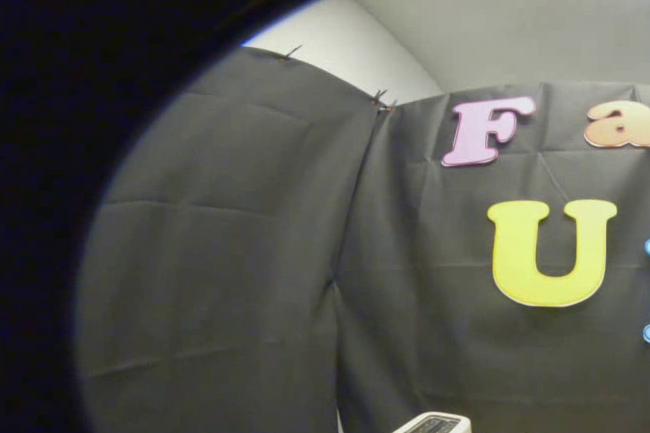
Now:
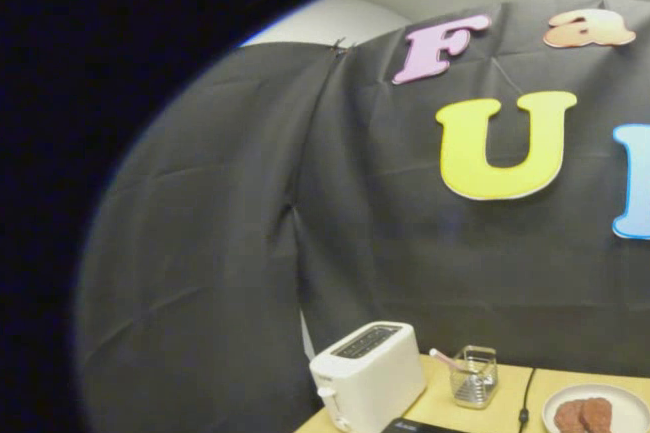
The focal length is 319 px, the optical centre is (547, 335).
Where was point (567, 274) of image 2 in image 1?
[604, 373]
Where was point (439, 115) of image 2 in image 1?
[491, 212]
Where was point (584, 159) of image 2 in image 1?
[620, 269]
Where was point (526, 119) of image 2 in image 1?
[572, 227]
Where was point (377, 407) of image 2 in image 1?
out of view
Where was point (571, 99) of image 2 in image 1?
[612, 210]
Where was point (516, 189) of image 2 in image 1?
[563, 298]
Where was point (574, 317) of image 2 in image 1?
[608, 410]
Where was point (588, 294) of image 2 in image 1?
[621, 390]
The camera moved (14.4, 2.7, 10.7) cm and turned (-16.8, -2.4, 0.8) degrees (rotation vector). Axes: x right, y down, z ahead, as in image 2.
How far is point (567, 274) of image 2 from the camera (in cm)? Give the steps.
In image 1: (604, 373)
Lens distortion: too large to triangulate
Depth ~ 74.4 cm
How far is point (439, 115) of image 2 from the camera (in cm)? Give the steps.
In image 1: (491, 212)
Lens distortion: too large to triangulate
Depth ~ 60.8 cm
